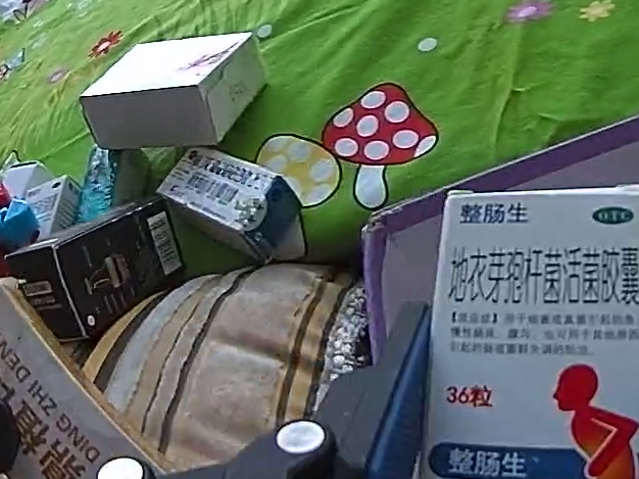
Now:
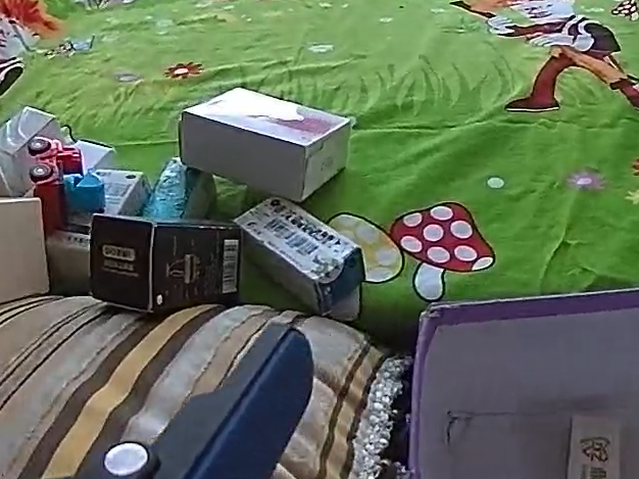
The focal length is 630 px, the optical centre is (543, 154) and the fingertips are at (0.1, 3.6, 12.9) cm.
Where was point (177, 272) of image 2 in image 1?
[102, 282]
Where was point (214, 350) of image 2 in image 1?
[143, 365]
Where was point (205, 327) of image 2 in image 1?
[136, 336]
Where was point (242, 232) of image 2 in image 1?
[166, 201]
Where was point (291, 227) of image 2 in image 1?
[210, 176]
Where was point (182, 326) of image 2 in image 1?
[114, 343]
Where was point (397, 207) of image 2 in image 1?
[326, 110]
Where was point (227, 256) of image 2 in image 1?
[156, 236]
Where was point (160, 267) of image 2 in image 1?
[79, 286]
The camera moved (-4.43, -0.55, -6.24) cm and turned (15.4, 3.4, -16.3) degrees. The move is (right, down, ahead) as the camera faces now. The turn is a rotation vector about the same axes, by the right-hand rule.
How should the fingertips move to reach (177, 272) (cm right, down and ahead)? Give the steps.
Match in image 1: (102, 282)
Lens distortion: too large to triangulate
Estimated depth ≈ 24.2 cm
Right of the camera ≈ -16.2 cm
Down from the camera ≈ 5.2 cm
Offset = (right, down, depth) - fingertips = (-16.2, 5.2, 24.2) - (0.1, 3.6, 12.9) = (-16.3, 1.6, 11.3) cm
Between the fingers? no
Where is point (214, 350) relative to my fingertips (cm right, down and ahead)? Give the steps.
Match in image 1: (143, 365)
Lens distortion: too large to triangulate
Estimated depth ≈ 21.4 cm
Right of the camera ≈ -12.9 cm
Down from the camera ≈ 7.7 cm
Offset = (right, down, depth) - fingertips = (-12.9, 7.7, 21.4) - (0.1, 3.6, 12.9) = (-13.0, 4.1, 8.5) cm
Between the fingers? no
